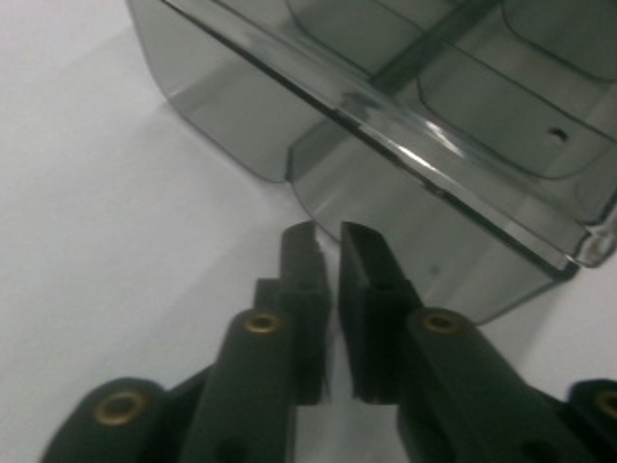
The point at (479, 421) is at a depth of 0.050m.
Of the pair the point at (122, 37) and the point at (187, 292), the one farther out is the point at (122, 37).
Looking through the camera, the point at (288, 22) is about 0.161m away.
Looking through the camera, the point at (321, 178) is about 0.104m away.
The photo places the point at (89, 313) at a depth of 0.107m.
